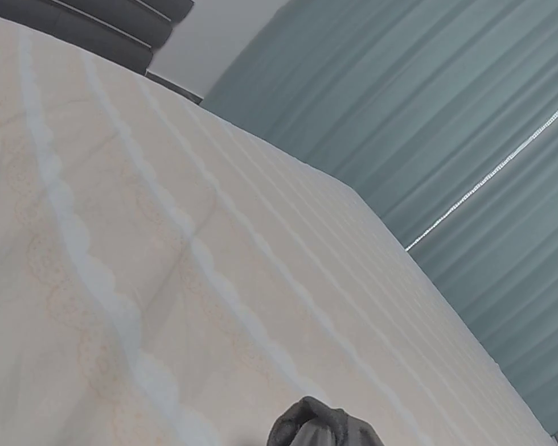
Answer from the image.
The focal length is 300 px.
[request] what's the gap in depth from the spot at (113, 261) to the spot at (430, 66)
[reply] about 118.3cm
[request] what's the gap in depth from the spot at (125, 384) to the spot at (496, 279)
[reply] about 100.3cm
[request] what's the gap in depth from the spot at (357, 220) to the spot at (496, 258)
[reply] about 34.1cm
